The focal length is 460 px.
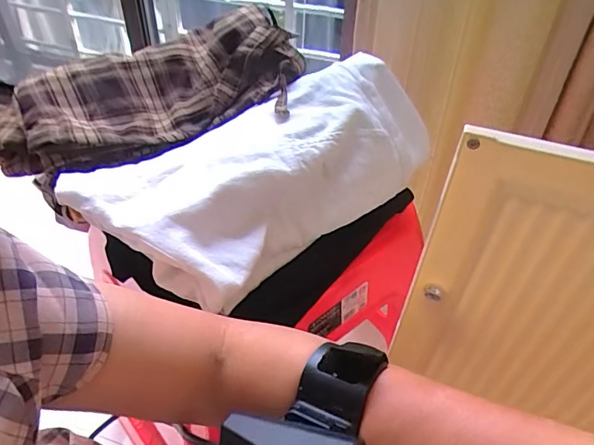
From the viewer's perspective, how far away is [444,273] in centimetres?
29.8

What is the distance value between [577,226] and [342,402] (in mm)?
151

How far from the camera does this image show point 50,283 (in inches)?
8.07

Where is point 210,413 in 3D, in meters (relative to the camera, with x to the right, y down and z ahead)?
(-0.048, 0.106, 0.256)

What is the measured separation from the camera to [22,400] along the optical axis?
7.03 inches

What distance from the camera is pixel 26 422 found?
0.601ft

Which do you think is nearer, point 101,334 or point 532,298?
point 101,334

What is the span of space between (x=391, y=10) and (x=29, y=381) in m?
0.54

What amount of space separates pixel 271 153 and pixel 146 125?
12.9cm

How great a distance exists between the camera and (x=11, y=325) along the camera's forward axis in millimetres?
179

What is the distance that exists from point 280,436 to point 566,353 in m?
0.20

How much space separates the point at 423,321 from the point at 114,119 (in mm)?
300

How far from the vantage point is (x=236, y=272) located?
31.7 centimetres

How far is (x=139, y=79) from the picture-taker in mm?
422

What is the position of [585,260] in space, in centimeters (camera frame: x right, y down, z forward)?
(15.6, 2.1, 25.0)

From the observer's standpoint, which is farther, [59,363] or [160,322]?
[160,322]

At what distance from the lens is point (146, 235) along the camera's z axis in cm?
29.9

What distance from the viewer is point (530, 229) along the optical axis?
0.25 m

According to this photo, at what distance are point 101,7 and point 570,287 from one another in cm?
166.8

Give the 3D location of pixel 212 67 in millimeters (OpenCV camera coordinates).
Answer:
(-81, -149, 444)

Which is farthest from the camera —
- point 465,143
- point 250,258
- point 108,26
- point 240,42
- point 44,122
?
point 108,26

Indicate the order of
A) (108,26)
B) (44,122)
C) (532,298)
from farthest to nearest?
1. (108,26)
2. (44,122)
3. (532,298)

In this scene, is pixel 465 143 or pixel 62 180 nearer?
pixel 465 143
